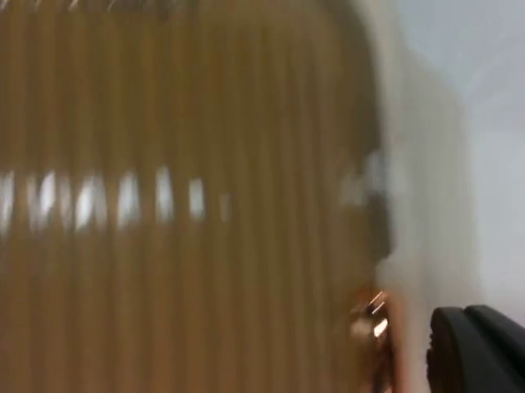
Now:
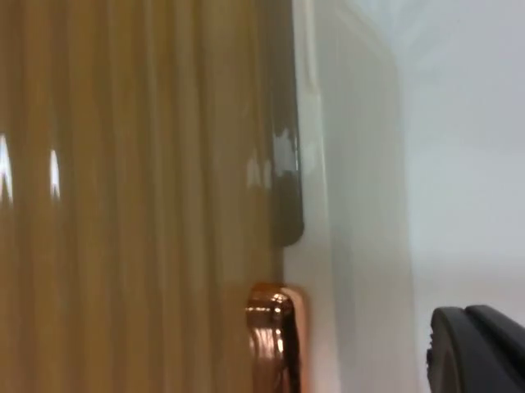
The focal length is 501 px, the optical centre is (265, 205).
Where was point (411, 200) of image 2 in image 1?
[476, 229]
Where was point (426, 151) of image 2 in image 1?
[490, 185]
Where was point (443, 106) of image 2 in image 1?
[506, 146]
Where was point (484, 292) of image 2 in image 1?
out of view
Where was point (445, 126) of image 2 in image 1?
[507, 163]
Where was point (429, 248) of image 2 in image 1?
[494, 273]
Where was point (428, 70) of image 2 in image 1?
[491, 113]
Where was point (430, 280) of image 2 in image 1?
[495, 302]
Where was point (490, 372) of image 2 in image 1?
on the gripper
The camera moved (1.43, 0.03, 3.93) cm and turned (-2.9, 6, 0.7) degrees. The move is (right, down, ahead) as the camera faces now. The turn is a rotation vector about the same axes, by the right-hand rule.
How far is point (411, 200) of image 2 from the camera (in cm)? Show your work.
Same point in image 1: (476, 229)
Lens distortion: small
With the camera's turn undone = (476, 229) rotated by (2.9, -6, -0.7) degrees = (417, 201)
Shift in x = 417 - 411 = 6 px, too small to triangulate
Depth ≈ 25.1 cm
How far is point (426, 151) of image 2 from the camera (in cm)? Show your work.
Same point in image 1: (490, 185)
Lens distortion: small
With the camera's turn undone = (490, 185) rotated by (2.9, -6, -0.7) degrees = (430, 158)
Shift in y = 158 - 151 = 7 px, too small to triangulate
Depth ≈ 24.7 cm
